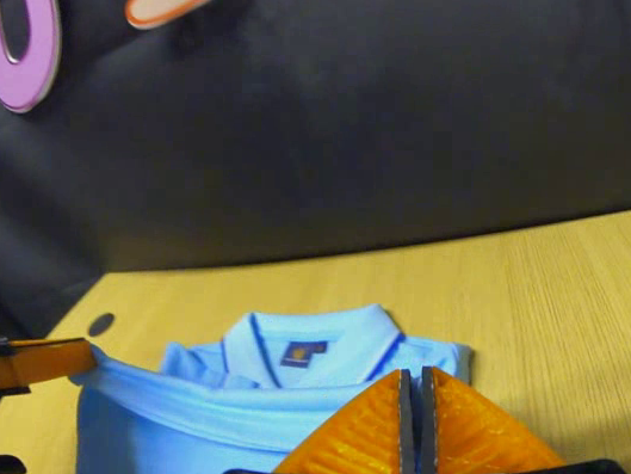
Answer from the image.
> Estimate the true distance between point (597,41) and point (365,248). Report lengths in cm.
Around 32.9 cm.
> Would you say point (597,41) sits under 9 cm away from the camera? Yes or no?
No.
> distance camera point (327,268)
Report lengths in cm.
Around 41.2 cm.
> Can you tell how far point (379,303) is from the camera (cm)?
Around 33.6 cm.
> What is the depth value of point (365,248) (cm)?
Around 40.9 cm.
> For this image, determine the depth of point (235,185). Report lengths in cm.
Around 39.9 cm.
